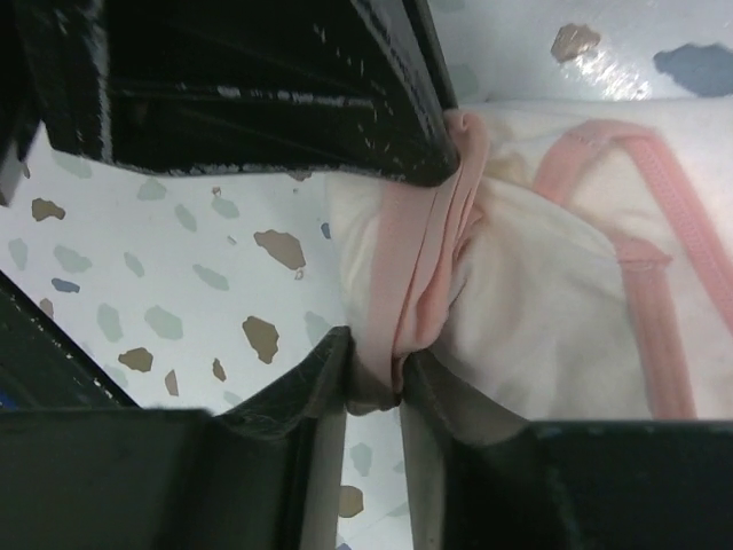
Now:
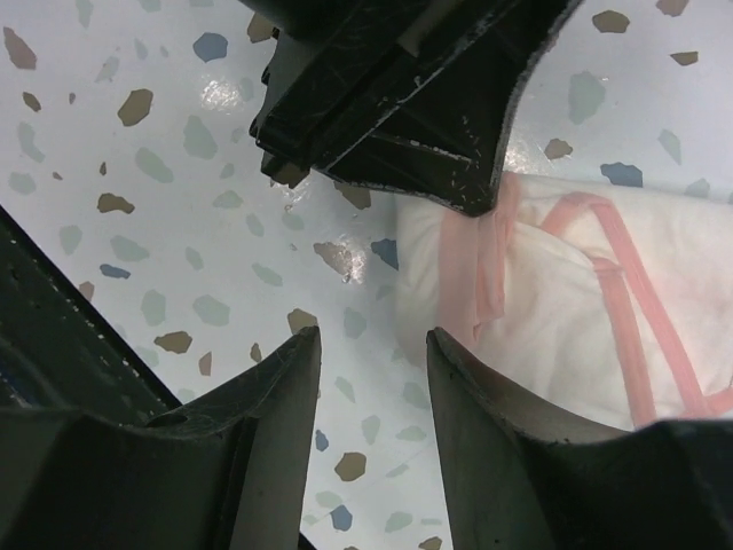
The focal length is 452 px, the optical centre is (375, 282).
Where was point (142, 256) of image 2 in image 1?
[85, 266]
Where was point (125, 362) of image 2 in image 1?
[97, 383]
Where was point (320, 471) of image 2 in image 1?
hidden
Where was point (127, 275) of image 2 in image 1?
[77, 288]
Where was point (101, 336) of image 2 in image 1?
[69, 355]
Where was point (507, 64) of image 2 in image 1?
moved
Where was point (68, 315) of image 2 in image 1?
[35, 335]
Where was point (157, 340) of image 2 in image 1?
[121, 358]
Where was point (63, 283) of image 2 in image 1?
[25, 302]
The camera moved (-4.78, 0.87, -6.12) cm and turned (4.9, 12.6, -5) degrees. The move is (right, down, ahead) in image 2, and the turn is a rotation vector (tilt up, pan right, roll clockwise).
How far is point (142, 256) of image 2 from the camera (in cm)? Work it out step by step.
Same point in image 1: (85, 266)
Lens distortion: small
Corrected for the turn = (85, 266) rotated by (-4.9, -12.6, 5) degrees = (-79, 270)
Disparity in x = -79 - 142 = -221 px
Pixels from centre = -79 - 375 = -454 px
Depth = (focal length * move right - pixels from centre * move ahead) / disparity = (452 * (-4.78) - (-454) * (-6.12)) / (-221) = (-2160.56 - 2778.48) / (-221) = -4939.04 / (-221) = 22.3 cm
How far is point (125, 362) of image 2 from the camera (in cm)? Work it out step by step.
Same point in image 1: (97, 383)
Lens distortion: small
Corrected for the turn = (97, 383) rotated by (-4.9, -12.6, 5) degrees = (-86, 413)
Disparity in x = -86 - 125 = -211 px
Pixels from centre = -86 - 375 = -461 px
Depth = (focal length * move right - pixels from centre * move ahead) / disparity = (452 * (-4.78) - (-461) * (-6.12)) / (-211) = (-2160.56 - 2821.32) / (-211) = -4981.88 / (-211) = 23.6 cm
